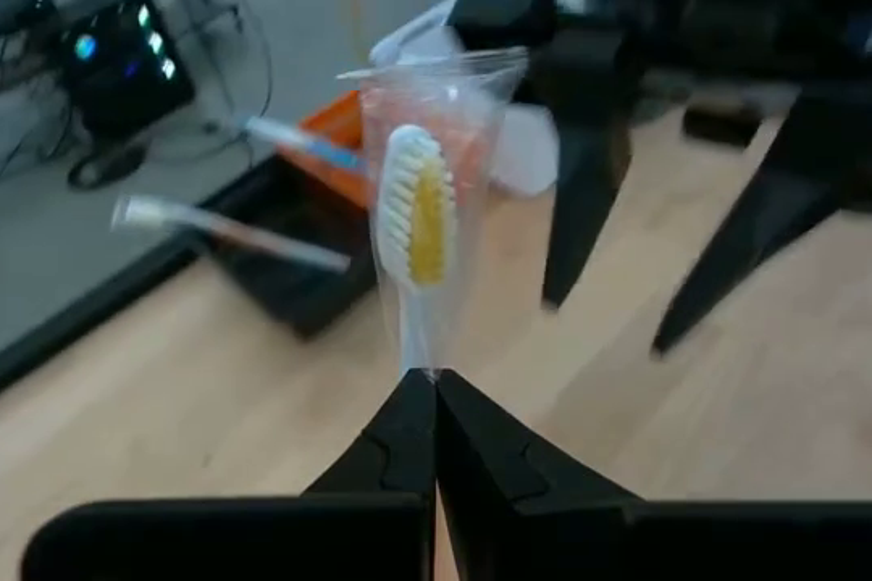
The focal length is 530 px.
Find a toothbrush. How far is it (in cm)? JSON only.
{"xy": [141, 210], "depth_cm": 39.6}
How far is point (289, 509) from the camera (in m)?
0.036
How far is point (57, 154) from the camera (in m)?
2.275
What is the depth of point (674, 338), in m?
0.143
